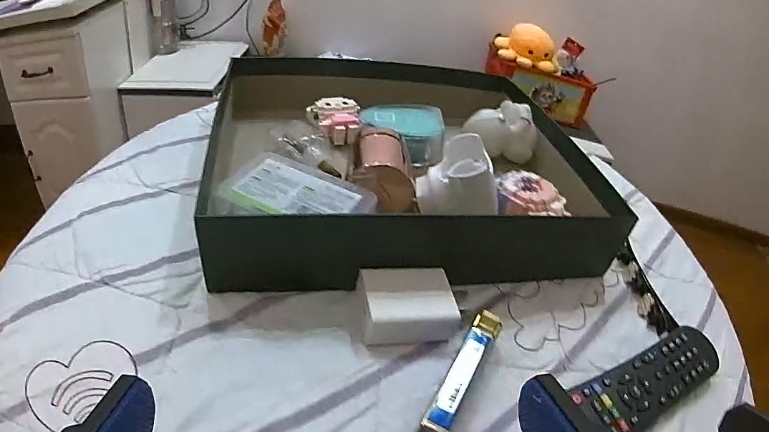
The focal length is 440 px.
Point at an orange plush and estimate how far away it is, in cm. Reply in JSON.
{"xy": [528, 46], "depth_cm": 110.2}
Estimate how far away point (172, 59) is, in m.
1.235
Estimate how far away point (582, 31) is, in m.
1.212
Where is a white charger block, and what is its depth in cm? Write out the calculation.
Position in the image: (408, 305)
Edge pixels: (407, 269), (412, 343)
Span in the image = sqrt((412 - 407)^2 + (343 - 269)^2) = 74 px
Physical span: about 4.1 cm
Distance from the camera = focal length * physical span / span in the image = 440 * 4.1 / 74 = 24.4 cm
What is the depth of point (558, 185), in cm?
33.7
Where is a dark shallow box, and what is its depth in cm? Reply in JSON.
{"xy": [245, 253], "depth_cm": 22.8}
